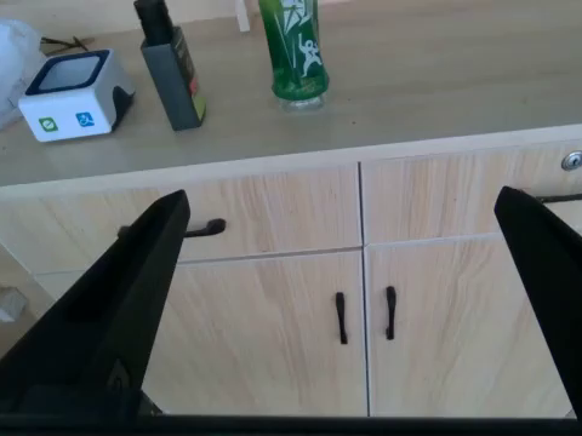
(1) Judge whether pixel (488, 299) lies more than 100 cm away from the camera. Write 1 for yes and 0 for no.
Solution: 0
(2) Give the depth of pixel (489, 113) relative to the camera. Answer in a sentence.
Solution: That's 41.8 cm.
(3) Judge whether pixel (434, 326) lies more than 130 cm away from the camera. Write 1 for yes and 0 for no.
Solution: 0
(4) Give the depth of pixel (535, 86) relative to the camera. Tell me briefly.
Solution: Around 44.2 cm.
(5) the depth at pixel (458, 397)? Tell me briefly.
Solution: Around 85.7 cm.
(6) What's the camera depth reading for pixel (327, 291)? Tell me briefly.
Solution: Close to 56.8 cm.
